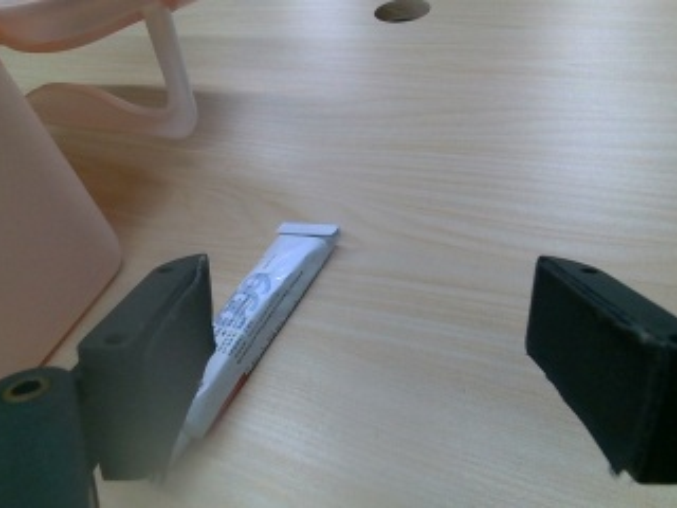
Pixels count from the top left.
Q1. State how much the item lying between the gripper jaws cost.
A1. I can't tell what it cost from the photo.

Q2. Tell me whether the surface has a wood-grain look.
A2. Yes, it does.

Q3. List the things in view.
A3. A white tube with printing on it and a pinkish plastic object with a handle-like part are on a light wood-grain surface with a round hole, with dark gripper jaws at the sides.

Q4. Tell me if the small white tube @ (265, 293) is beyond 30 cm from the camera. True or false?
A4. false

